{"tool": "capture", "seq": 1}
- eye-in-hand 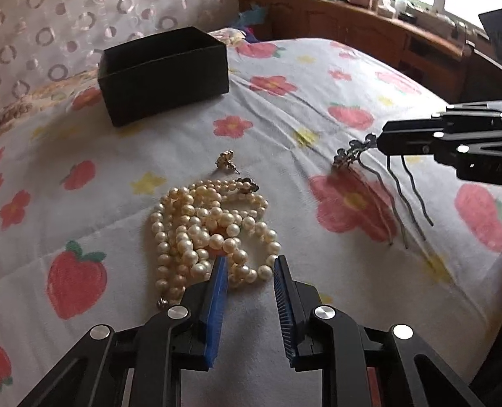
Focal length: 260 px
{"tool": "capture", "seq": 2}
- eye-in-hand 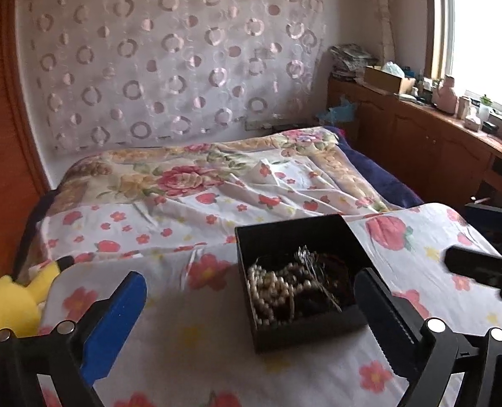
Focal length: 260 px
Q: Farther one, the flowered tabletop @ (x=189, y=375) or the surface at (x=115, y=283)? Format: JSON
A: {"estimate": "surface at (x=115, y=283)"}
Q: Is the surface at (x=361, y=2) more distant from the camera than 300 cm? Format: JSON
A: {"estimate": false}
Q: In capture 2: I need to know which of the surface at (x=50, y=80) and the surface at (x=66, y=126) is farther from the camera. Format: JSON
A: {"estimate": "surface at (x=66, y=126)"}
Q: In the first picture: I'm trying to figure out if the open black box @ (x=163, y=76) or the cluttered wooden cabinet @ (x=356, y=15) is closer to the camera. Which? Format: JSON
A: {"estimate": "open black box"}
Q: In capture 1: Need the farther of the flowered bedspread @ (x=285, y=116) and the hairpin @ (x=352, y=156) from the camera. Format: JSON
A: {"estimate": "flowered bedspread"}
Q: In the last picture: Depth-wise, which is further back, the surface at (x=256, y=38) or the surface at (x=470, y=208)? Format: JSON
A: {"estimate": "surface at (x=256, y=38)"}
